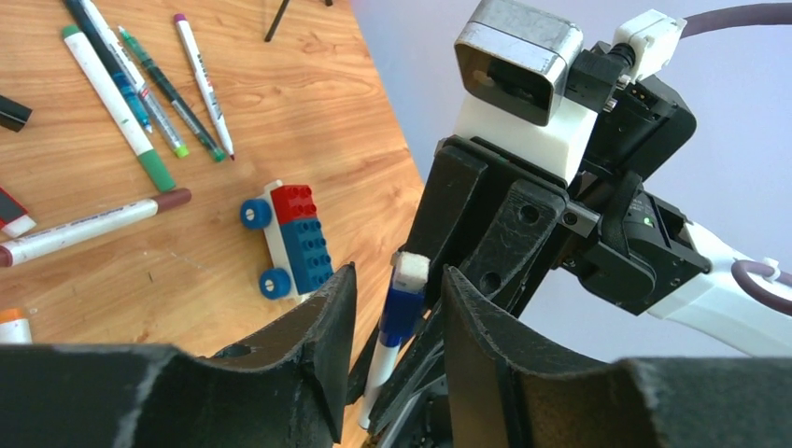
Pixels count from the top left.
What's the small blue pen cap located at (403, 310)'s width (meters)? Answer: The small blue pen cap located at (403, 310) is approximately 0.013 m in width.
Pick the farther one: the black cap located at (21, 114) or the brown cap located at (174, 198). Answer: Of the black cap located at (21, 114) and the brown cap located at (174, 198), the one with the larger depth is the brown cap.
